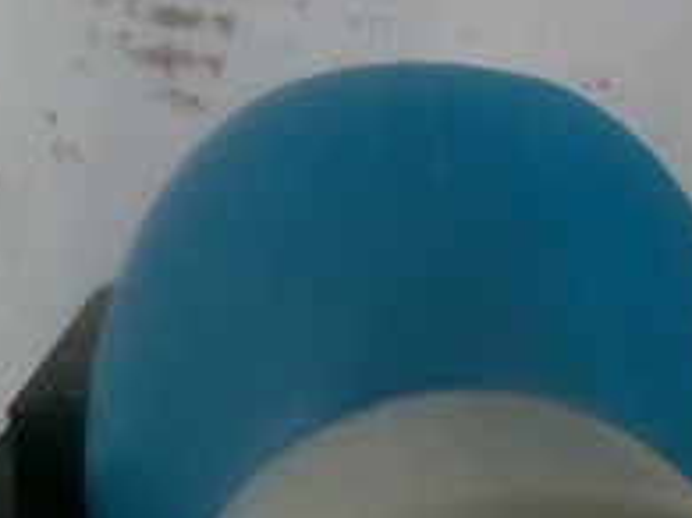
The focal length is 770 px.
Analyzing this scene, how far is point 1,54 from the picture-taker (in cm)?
21.3

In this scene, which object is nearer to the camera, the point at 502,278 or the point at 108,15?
the point at 502,278

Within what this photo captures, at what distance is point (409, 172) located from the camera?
0.285ft

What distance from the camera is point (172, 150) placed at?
0.718 feet

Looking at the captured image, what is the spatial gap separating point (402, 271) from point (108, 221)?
0.16 meters

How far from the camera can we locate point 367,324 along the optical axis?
0.257 ft

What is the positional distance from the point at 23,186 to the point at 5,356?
0.05m

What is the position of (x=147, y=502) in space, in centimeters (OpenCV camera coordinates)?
(-2.1, 2.6, 8.0)

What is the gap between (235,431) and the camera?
0.08 metres

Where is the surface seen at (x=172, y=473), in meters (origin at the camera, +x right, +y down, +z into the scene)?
(-0.018, 0.022, 0.079)

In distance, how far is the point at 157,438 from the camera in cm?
8.1

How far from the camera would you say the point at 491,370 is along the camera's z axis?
77mm

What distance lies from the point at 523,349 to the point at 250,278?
2.9 centimetres

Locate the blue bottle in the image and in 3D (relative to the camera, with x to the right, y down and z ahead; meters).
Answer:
(424, 331), at (0.008, 0.007, 0.078)

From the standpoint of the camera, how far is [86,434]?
89 millimetres

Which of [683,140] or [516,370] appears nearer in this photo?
[516,370]

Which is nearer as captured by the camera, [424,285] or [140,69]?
[424,285]
